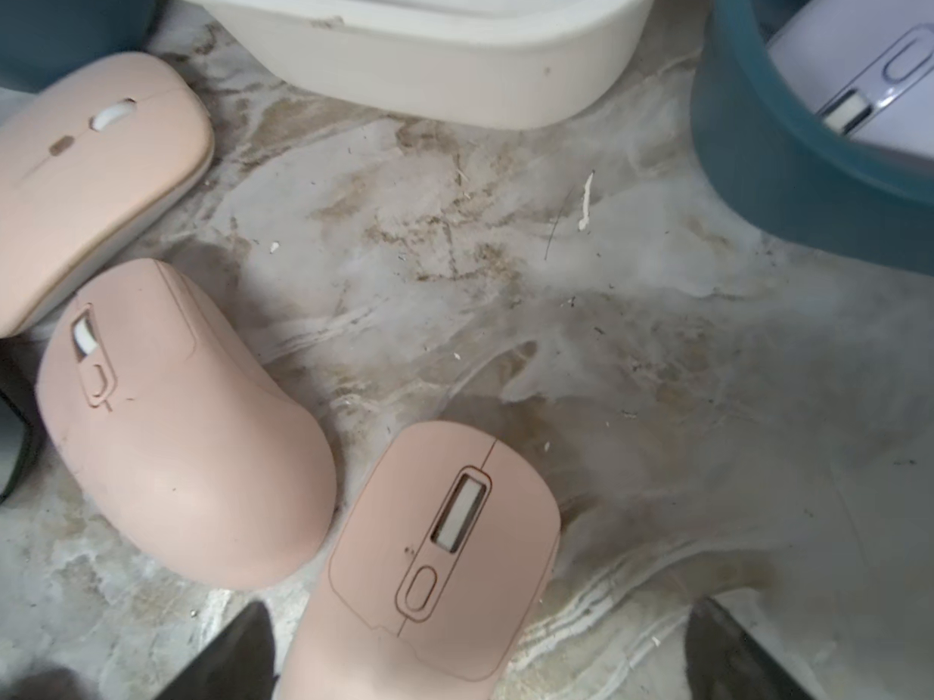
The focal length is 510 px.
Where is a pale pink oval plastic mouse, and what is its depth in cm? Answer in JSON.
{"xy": [193, 450], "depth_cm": 14.3}
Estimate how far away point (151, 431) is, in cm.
14.3
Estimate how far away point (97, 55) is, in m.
0.18
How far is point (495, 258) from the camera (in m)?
0.17
